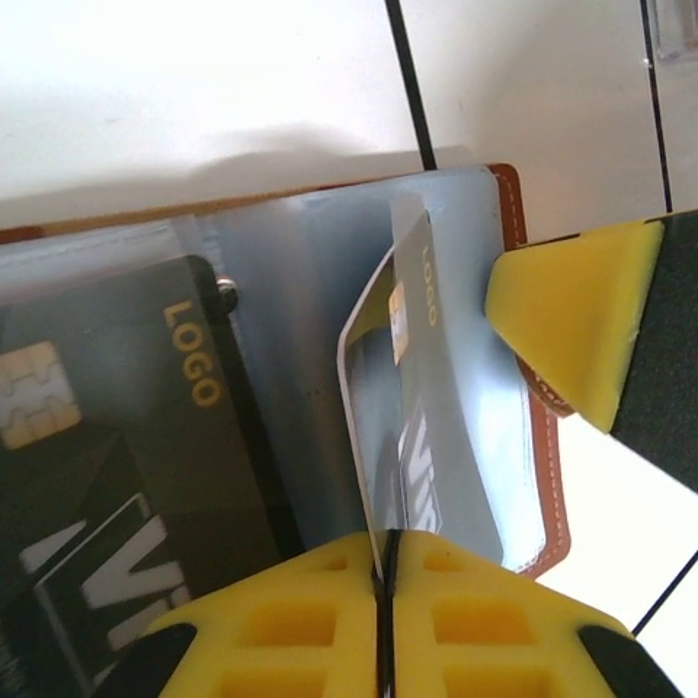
Input: Going sideways from the left border of the picture to the black card at 76,480, would the path cross the grey card at 418,436's horizontal position?
Output: No
Input: If someone blew on the black card at 76,480 from the side facing the middle of the photo, which way would it drift in the image, left or right?
Output: Left
Input: A robot reported the grey card at 418,436 as the more distant object compared with the black card at 76,480. Was that report accurate?
Output: Yes
